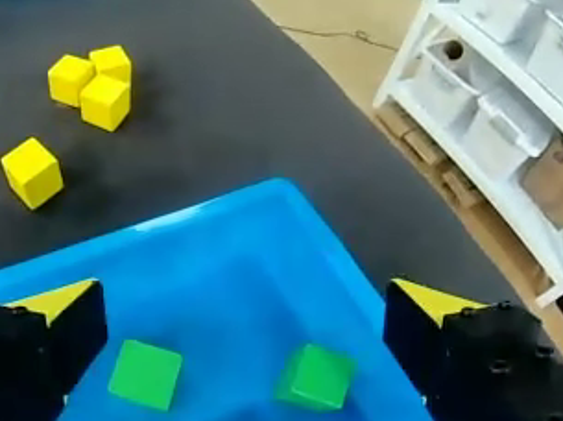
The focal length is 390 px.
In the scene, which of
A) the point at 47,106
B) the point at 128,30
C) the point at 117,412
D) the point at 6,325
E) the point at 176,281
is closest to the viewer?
the point at 6,325

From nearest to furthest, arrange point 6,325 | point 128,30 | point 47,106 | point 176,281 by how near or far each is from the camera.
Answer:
point 6,325, point 176,281, point 47,106, point 128,30

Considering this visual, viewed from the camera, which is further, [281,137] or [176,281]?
[281,137]

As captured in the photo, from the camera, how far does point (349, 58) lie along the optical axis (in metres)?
1.599

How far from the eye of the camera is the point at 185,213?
0.600ft

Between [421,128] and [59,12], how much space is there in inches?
46.10

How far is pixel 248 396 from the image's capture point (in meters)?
0.203

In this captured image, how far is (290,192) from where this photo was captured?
7.96 inches

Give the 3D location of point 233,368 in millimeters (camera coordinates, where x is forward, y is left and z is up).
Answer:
(210, 26, -91)

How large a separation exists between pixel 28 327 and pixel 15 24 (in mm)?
427

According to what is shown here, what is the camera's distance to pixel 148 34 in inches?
14.44

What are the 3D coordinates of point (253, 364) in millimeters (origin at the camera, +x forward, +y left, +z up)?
(214, 15, -90)

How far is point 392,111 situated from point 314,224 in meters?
1.241

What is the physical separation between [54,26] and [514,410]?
0.470 m

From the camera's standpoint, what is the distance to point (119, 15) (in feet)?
1.232

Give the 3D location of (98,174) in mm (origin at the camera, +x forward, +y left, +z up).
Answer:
(260, 131, 23)

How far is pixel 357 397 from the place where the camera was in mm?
211

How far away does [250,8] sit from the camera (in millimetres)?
442

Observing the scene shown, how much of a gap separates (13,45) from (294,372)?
397 millimetres

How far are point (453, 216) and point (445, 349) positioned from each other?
10.61 inches

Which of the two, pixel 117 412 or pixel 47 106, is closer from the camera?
pixel 117 412

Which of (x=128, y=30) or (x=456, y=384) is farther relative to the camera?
(x=128, y=30)

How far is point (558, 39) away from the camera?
0.803m
